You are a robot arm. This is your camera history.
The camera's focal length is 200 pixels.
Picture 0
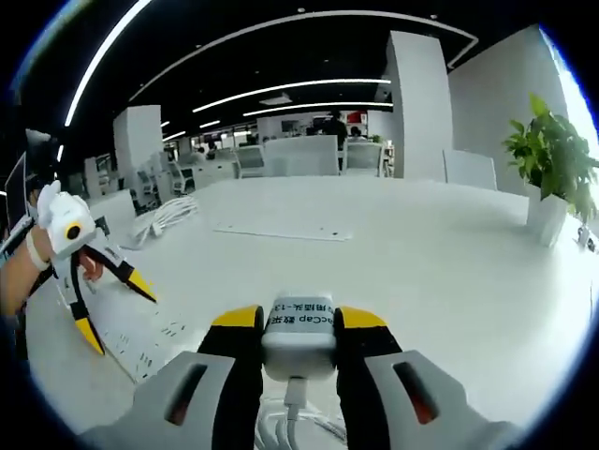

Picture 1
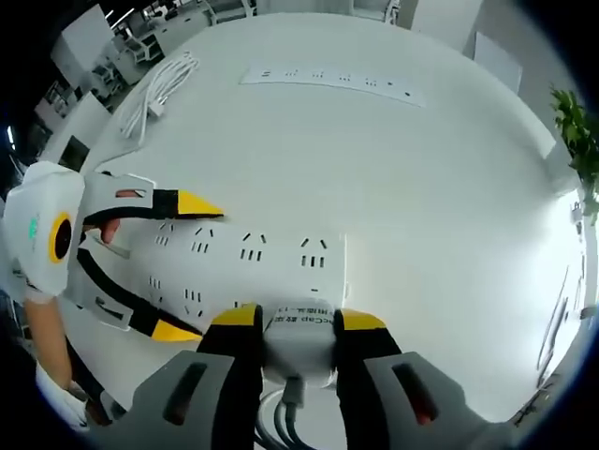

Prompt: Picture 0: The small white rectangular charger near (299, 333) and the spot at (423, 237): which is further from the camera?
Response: spot at (423, 237)

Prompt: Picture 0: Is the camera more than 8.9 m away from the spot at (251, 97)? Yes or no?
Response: No

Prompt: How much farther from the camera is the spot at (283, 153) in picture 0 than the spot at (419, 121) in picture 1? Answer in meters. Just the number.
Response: 0.948

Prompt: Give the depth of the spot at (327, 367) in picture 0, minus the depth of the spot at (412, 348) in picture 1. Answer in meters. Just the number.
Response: -0.061

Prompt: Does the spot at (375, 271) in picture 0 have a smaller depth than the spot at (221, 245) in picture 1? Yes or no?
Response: No

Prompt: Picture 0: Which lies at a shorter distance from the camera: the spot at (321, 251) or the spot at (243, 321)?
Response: spot at (243, 321)

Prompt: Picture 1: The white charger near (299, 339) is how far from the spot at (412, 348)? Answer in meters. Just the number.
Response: 0.137

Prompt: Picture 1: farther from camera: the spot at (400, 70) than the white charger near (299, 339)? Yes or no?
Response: Yes

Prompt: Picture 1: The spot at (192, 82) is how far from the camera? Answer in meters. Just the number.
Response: 0.269

